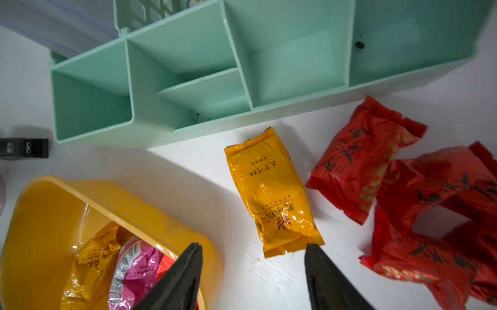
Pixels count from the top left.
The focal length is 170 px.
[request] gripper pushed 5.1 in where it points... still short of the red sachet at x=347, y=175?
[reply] No.
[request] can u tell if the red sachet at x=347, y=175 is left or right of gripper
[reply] Right.
